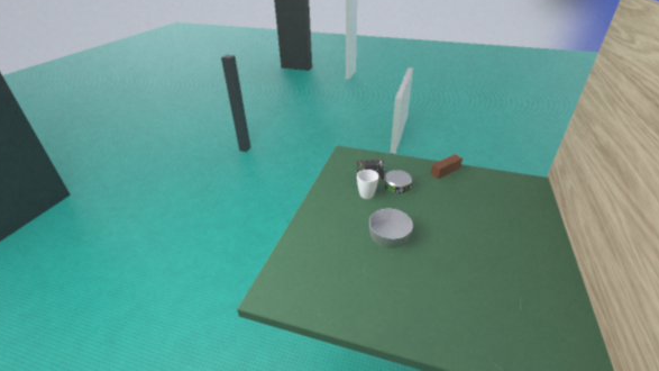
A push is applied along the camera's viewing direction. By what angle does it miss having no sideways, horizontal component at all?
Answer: 53°
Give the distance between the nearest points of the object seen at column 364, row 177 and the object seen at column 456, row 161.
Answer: 8.3 inches
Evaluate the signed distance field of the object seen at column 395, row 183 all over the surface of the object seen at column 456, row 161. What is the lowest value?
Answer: 3.5 inches
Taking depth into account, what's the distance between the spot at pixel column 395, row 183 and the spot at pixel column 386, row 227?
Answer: 6.4 inches
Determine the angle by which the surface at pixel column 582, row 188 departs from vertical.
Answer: 0°
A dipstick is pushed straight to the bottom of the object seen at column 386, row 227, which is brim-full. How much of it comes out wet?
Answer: 1.4 inches
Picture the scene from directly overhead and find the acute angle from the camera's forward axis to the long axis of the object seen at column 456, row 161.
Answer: 58°
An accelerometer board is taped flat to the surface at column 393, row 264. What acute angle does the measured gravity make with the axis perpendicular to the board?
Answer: 0°
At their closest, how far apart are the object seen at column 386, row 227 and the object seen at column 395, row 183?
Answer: 4.6 inches
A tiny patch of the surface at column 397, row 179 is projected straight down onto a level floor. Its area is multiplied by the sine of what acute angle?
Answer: 88°
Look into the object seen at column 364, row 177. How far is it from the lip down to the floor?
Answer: 2.7 inches
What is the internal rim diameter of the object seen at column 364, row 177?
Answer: 2.4 inches
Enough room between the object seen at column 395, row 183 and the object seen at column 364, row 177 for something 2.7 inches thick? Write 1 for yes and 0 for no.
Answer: 0
